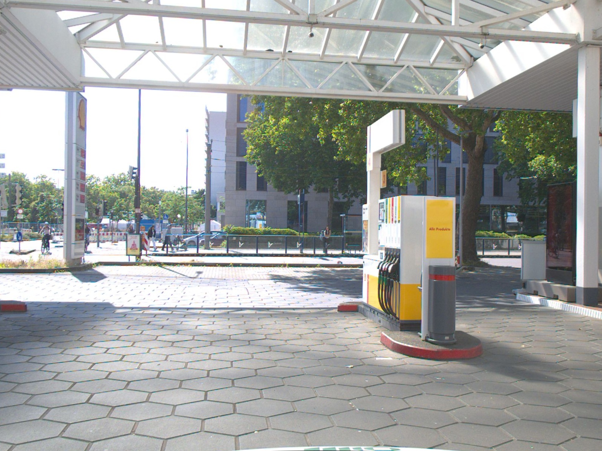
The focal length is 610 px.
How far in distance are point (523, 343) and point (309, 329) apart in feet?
10.0

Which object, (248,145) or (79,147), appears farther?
(248,145)

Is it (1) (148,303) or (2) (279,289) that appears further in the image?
(2) (279,289)

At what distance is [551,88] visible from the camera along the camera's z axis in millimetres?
15308

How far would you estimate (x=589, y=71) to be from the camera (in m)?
11.6

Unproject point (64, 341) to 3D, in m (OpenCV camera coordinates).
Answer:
(-3.10, 1.45, 8.11)

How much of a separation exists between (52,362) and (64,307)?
494 centimetres

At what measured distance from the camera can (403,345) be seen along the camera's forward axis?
749 cm

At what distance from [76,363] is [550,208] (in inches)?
412

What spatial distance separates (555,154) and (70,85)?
53.3 feet

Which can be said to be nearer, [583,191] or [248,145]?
[583,191]

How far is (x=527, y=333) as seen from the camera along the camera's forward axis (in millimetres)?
8949

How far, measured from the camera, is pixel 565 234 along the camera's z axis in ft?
42.0

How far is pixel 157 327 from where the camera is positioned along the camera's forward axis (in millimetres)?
9328

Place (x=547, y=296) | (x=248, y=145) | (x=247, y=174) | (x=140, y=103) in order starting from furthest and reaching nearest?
(x=247, y=174) > (x=248, y=145) > (x=140, y=103) > (x=547, y=296)

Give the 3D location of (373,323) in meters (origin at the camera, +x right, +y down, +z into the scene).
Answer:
(1.17, 1.50, 9.79)

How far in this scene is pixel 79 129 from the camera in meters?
22.2

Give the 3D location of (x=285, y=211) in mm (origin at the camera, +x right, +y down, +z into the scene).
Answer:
(-1898, -1706, 74234)

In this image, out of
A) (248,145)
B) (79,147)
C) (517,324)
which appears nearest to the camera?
(517,324)

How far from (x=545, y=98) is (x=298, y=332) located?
1109 centimetres

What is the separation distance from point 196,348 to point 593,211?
8.12 m

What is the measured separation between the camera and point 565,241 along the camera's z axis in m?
12.7

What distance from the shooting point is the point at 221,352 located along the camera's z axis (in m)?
7.52
